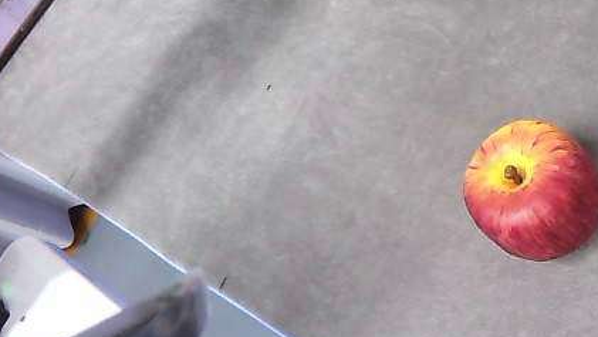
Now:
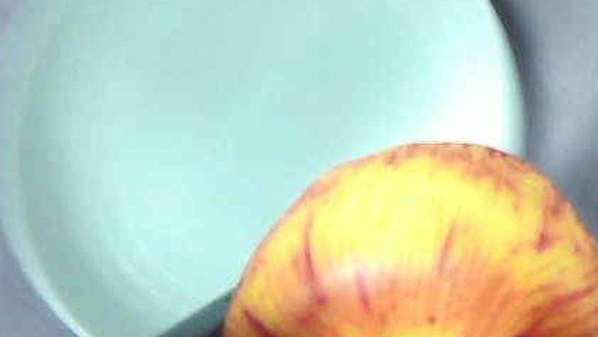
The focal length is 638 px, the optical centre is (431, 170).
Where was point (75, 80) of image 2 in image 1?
[287, 106]
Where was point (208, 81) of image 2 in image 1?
[354, 84]
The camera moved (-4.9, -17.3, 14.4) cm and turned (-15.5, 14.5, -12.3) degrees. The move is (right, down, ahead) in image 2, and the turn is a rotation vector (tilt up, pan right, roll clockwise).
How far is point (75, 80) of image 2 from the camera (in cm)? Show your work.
In image 1: (287, 106)
Lens distortion: small
With the camera's turn undone = (287, 106) rotated by (15.5, -14.5, 12.3) degrees = (125, -149)
Parallax in y = -149 - 80 = -229 px
Pixels from centre = -149 - 170 = -319 px
Depth = (focal length · move down - pixels from centre · move ahead) / parallax = (638 · (-17.3) - (-319) · 14.4) / (-229) = (-11037.4 - (-4593.6)) / (-229) = -6443.8 / (-229) = 28.1 cm
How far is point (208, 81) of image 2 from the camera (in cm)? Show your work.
In image 1: (354, 84)
Lens distortion: small
With the camera's turn undone = (354, 84) rotated by (15.5, -14.5, 12.3) degrees = (212, -151)
Parallax in y = -151 - 81 = -232 px
Pixels from centre = -151 - 170 = -321 px
Depth = (focal length · move down - pixels from centre · move ahead) / parallax = (638 · (-17.3) - (-321) · 14.4) / (-232) = (-11037.4 - (-4622.4)) / (-232) = -6415 / (-232) = 27.7 cm
